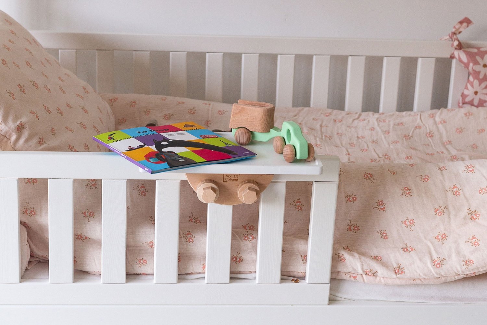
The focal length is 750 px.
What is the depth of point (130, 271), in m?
1.294
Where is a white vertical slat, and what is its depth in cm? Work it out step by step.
Position in the image: (113, 231)
Endpoints: (113, 282), (114, 179)
Size in the image = sqrt((114 - 113)^2 + (282 - 179)^2) = 103 px
Physical size: about 17.0 cm
Distance from the camera = focal length * physical size / size in the image = 750 * 17.0 / 103 = 123.8 cm
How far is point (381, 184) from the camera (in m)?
1.375
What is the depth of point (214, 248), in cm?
125.6
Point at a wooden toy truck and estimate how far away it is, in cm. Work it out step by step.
Position in the image: (265, 130)
Endpoints: (231, 110), (313, 155)
Size in the image = sqrt((313 - 231)^2 + (155 - 110)^2) = 94 px
Physical size: about 16.0 cm
Distance from the camera = focal length * physical size / size in the image = 750 * 16.0 / 94 = 127.7 cm
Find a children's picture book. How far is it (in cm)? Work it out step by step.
Position in the image: (172, 147)
Endpoints: (93, 138), (255, 154)
Size in the image = sqrt((255 - 93)^2 + (154 - 138)^2) = 163 px
Physical size: about 26.6 cm
Distance from the camera = focal length * physical size / size in the image = 750 * 26.6 / 163 = 122.4 cm
